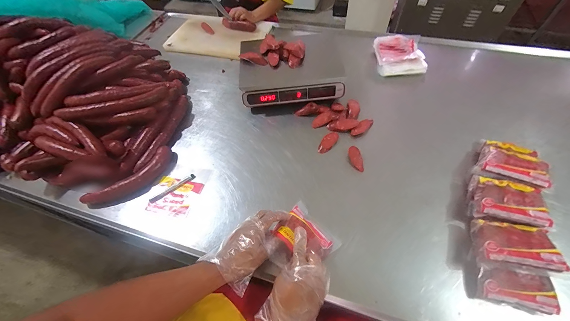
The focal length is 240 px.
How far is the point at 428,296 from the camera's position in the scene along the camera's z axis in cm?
51.3

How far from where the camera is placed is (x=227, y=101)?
3.006ft

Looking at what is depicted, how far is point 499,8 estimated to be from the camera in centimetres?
140.3

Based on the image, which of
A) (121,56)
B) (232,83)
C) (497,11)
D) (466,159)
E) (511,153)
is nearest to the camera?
(511,153)

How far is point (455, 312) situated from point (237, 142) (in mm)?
693

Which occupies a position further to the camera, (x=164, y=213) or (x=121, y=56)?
(x=121, y=56)

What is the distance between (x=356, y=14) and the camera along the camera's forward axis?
5.798 ft

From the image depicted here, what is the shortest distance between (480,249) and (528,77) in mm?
773

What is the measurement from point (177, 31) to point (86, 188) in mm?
809

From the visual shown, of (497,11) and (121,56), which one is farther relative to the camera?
(497,11)

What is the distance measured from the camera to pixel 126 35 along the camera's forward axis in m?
1.184

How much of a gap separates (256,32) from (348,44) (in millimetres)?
444

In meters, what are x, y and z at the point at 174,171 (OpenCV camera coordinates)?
(-0.331, 0.033, 0.718)

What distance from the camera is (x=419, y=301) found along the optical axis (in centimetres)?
51.0

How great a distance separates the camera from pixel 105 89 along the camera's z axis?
0.729m

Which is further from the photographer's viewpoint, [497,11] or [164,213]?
[497,11]

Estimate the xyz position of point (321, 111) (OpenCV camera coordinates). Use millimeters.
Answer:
(124, -166, 818)

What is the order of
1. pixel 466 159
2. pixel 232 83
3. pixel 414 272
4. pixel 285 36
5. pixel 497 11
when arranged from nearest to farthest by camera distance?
pixel 414 272 → pixel 466 159 → pixel 232 83 → pixel 285 36 → pixel 497 11

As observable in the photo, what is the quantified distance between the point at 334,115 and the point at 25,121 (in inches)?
38.43

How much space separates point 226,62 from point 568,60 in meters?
1.294

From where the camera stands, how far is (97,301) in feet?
1.133

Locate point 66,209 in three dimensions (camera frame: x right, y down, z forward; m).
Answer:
(-0.630, 0.141, 0.692)

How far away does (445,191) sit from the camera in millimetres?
634
